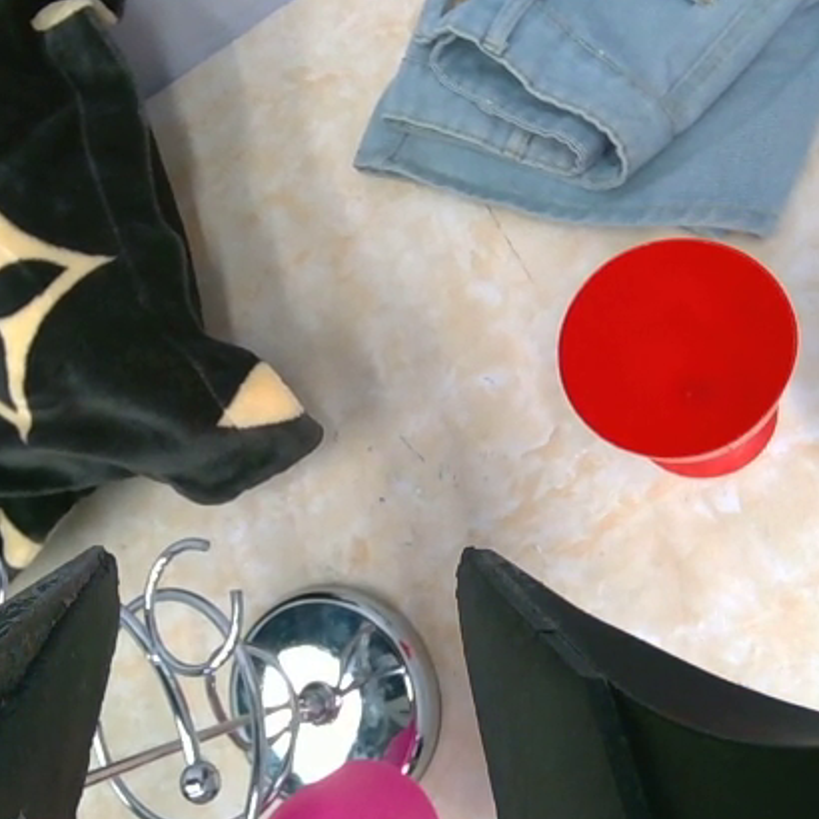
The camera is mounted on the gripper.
If the gripper moves 0.06 meters in the direction it points, is it still short of the red plastic goblet, or not? Format: JSON
=> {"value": true}
The red plastic goblet is to the right of the end effector, true? Format: JSON
=> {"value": true}
